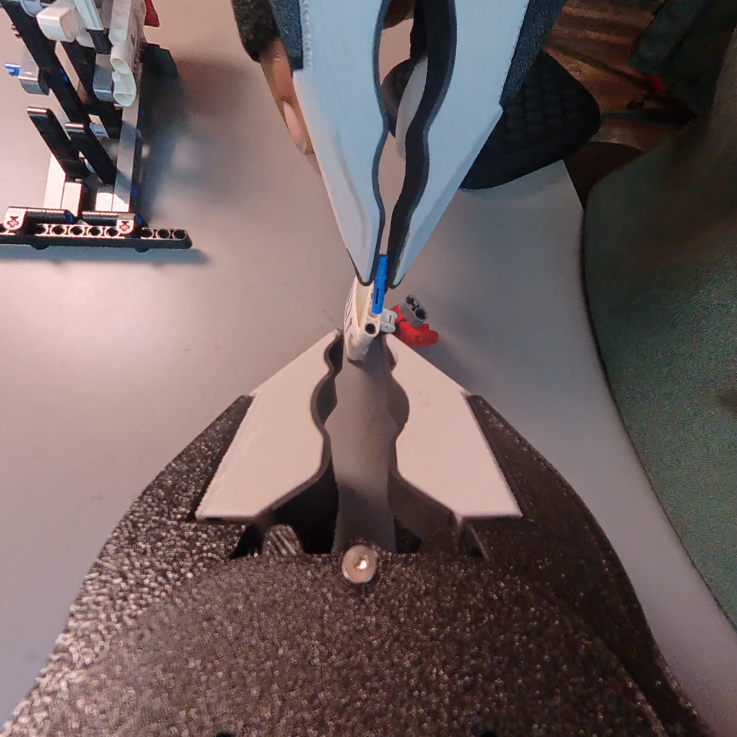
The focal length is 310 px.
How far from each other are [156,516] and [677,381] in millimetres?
221

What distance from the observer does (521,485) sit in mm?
70

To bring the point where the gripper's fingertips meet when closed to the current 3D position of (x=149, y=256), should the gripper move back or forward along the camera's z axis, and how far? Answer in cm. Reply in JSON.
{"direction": "forward", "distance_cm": 2.0}

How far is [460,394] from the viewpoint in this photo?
0.097 m

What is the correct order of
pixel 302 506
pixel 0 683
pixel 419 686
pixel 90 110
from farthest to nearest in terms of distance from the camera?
pixel 90 110 → pixel 0 683 → pixel 302 506 → pixel 419 686

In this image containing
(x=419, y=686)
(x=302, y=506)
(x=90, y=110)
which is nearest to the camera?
(x=419, y=686)

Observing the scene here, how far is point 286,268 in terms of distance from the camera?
0.602ft

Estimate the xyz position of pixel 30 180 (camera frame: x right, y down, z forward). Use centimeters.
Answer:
(-19.3, -10.7, 17.6)

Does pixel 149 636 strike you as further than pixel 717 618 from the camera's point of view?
No

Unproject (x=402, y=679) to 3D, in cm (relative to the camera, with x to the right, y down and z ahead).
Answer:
(0.4, 4.1, 4.0)

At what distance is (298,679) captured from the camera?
0.040 meters

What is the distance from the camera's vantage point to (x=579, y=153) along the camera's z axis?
1.127 feet

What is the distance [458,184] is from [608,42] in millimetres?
2804

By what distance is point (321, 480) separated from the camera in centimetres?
7.1

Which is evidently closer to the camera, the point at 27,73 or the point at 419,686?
the point at 419,686

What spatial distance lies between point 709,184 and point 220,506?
26.5cm

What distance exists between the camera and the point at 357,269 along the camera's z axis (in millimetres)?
121

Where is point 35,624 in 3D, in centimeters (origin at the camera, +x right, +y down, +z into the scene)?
(-12.4, 9.5, 11.5)

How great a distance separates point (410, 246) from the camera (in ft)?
0.370

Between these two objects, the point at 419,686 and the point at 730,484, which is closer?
the point at 419,686

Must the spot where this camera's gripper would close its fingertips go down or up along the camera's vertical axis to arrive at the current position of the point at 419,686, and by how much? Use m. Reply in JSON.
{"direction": "down", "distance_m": 0.055}

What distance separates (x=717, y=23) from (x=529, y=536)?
5.906 ft

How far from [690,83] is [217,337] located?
1.802 meters

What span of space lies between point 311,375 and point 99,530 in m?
0.114

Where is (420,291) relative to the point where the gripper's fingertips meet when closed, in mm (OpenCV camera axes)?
(32, -33, 40)

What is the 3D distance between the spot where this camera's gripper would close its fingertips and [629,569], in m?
0.173

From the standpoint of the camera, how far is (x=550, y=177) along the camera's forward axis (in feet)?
0.810
